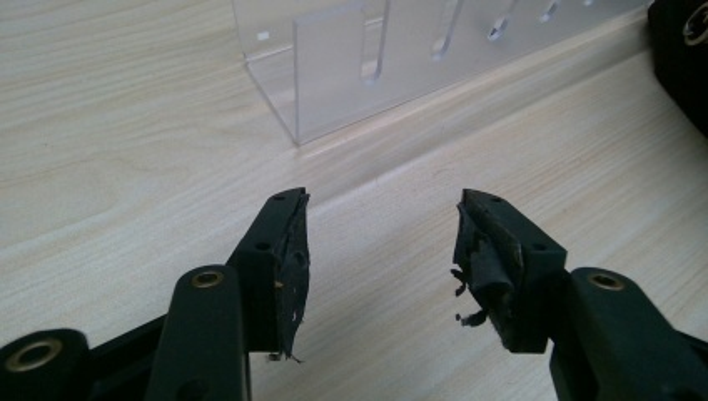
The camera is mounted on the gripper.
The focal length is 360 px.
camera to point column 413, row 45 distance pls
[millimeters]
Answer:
159 millimeters
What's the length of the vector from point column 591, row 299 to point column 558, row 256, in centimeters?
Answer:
1.1 centimeters
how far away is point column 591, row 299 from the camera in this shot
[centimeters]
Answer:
6.2 centimeters
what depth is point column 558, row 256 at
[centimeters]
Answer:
7.2 centimeters
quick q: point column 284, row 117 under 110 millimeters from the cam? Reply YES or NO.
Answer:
NO
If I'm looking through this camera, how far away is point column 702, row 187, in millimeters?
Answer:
198 millimeters
